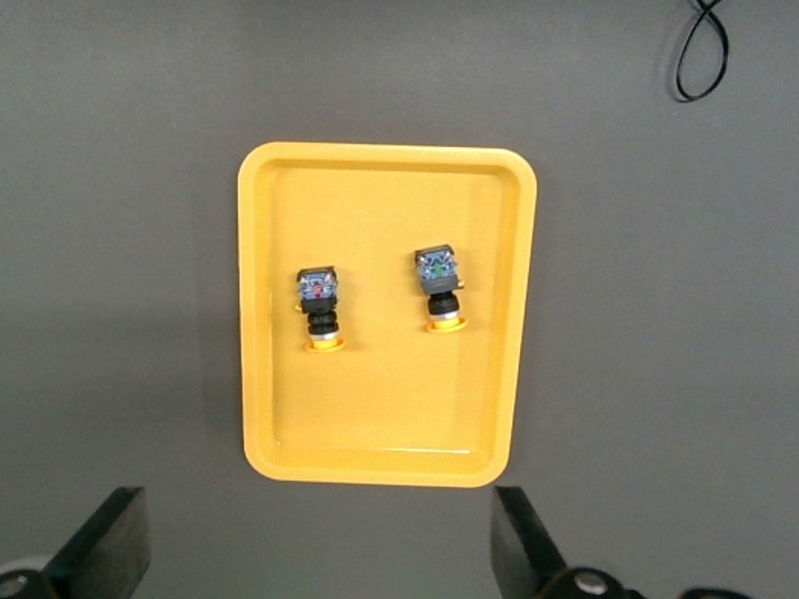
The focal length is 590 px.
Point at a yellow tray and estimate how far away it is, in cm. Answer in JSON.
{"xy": [382, 193], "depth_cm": 54.9}
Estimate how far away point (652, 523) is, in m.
0.63
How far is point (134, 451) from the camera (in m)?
0.63
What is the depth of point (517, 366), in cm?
59.0
